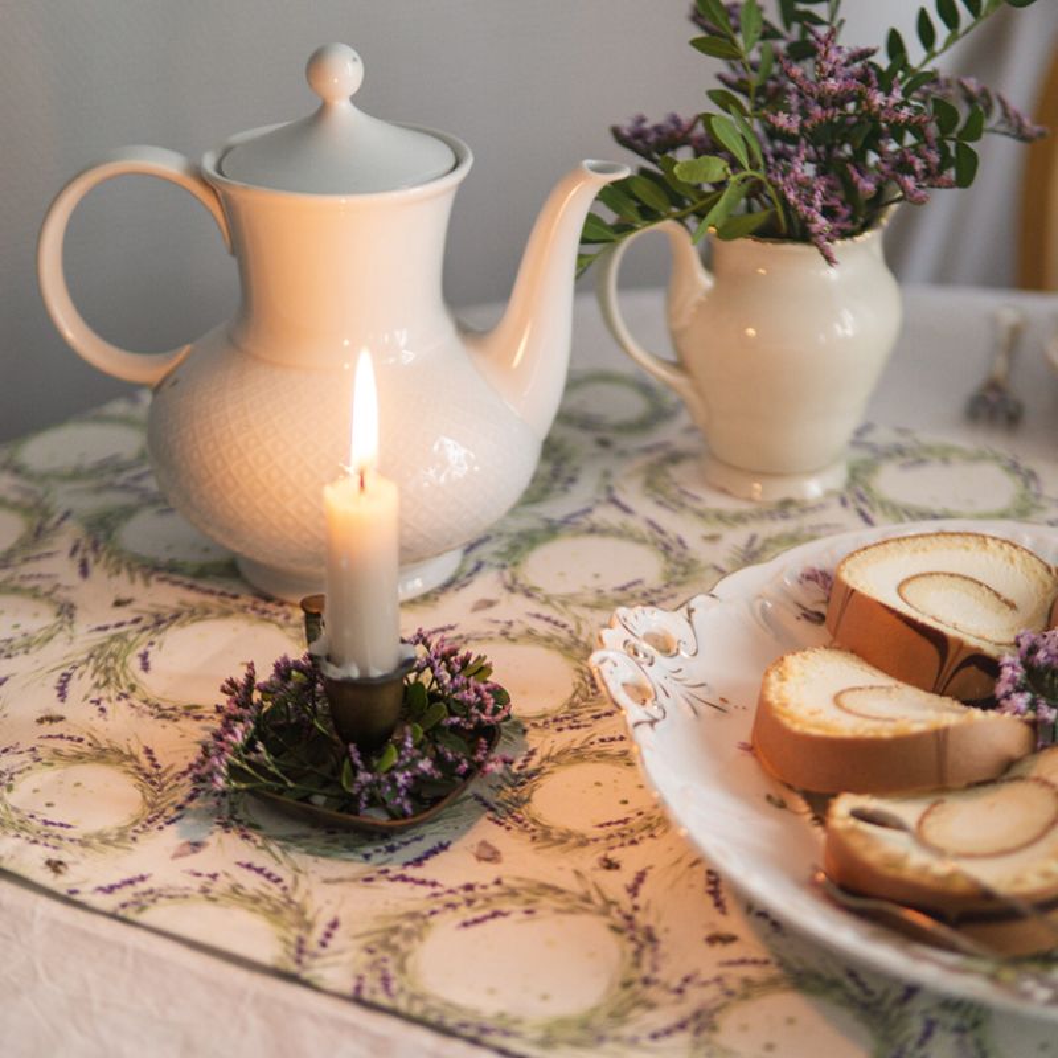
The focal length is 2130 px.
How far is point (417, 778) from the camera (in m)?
0.684
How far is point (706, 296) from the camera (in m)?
0.874
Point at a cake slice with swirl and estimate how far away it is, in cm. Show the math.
Position in the image: (873, 729)
Edge pixels: (757, 710), (1026, 753)
Size in the image = sqrt((1026 - 757)^2 + (753 - 710)^2) = 272 px
Real size: about 8.5 cm
Distance = focal length * real size / size in the image = 2130 * 8.5 / 272 = 66.6 cm
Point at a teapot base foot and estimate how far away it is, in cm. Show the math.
Position in the image: (315, 585)
Edge pixels: (244, 579), (458, 566)
Size in the image = sqrt((458 - 244)^2 + (579 - 566)^2) = 214 px
Real size: about 8.3 cm
Distance = focal length * real size / size in the image = 2130 * 8.3 / 214 = 82.6 cm
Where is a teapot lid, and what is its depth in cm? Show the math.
Position in the image: (337, 142)
Edge pixels: (229, 147), (454, 152)
Size in the image = sqrt((454 - 229)^2 + (152 - 147)^2) = 225 px
Real size: about 7.9 cm
Distance = focal length * real size / size in the image = 2130 * 7.9 / 225 = 74.8 cm
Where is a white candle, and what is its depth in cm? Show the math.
Position in the image: (363, 550)
Edge pixels: (363, 352), (363, 675)
Size in the image = 675 - 352 = 323 px
Real size: about 9.9 cm
Distance = focal length * real size / size in the image = 2130 * 9.9 / 323 = 65.3 cm
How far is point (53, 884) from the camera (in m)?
0.661
